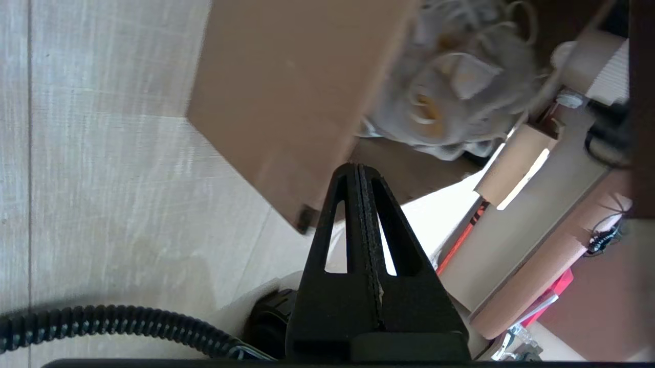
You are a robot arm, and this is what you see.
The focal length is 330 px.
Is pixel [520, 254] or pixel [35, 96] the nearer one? Pixel [35, 96]
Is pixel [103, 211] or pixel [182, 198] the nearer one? Pixel [103, 211]
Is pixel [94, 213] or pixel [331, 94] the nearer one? Pixel [331, 94]
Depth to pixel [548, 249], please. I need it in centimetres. 91.0cm
